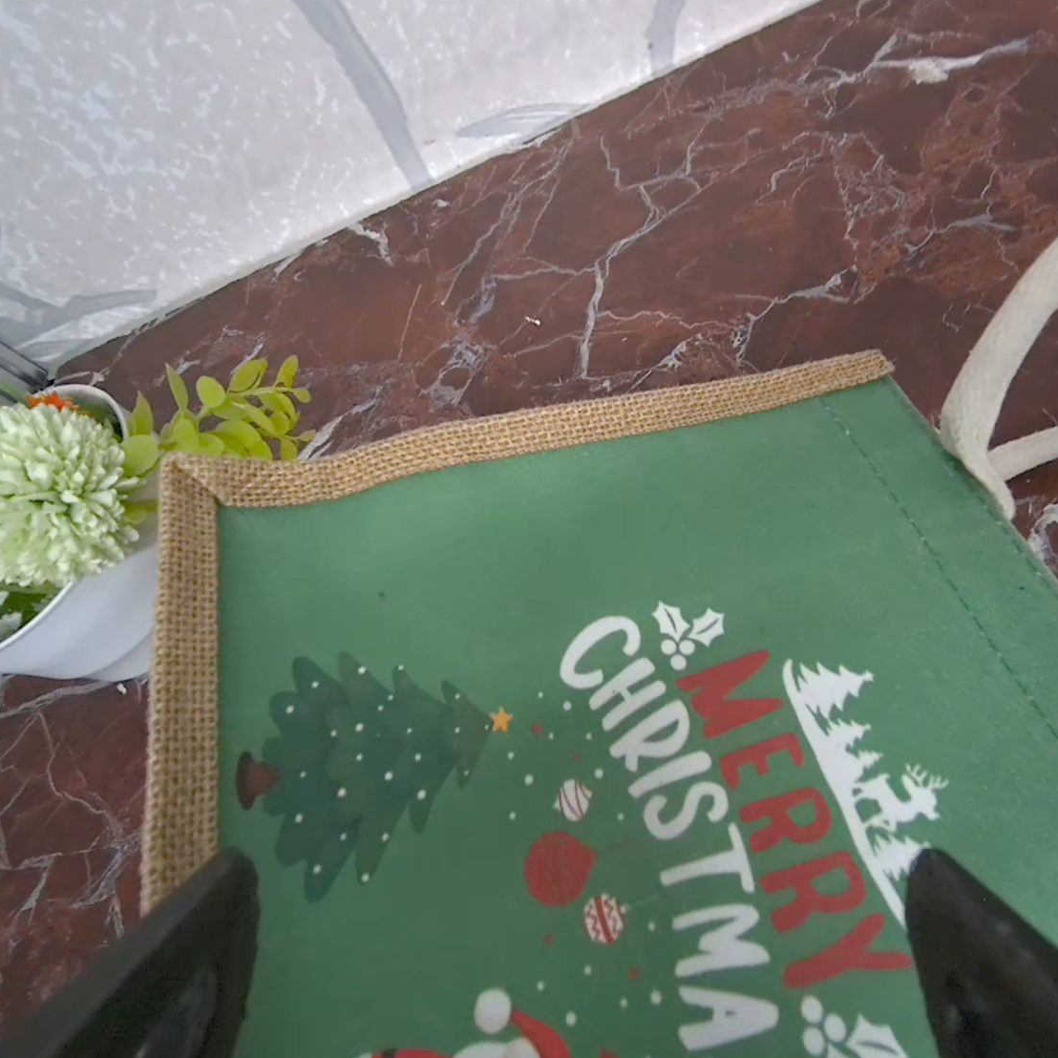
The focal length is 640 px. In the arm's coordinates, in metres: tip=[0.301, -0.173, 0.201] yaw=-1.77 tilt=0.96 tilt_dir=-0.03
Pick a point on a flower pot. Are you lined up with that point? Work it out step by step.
Flower pot: pixel (84, 637)
Where the gripper would land if lowered vertically: (654, 880)
Gap right in the image ≈ -0.250 m
Gap up in the image ≈ 0.088 m
Image right, in the arm's axes = (cos(yaw), sin(yaw)) = (cos(-1.77), sin(-1.77)) = (-0.198, -0.980)
Image up, in the arm's axes = (-sin(yaw), cos(yaw)) = (0.980, -0.198)
Move = gap right × image right + gap up × image up = -0.250 × (-0.198, -0.980) + 0.088 × (0.980, -0.198) = (0.136, 0.228) m
Target = tip + move = (0.301, -0.173) + (0.136, 0.228) = (0.437, 0.055) m
Length of the move = √(0.136² + 0.228²) = 0.265 m
Lined up (within 0.02 m)? 0.265 ≥ 0.02, so no
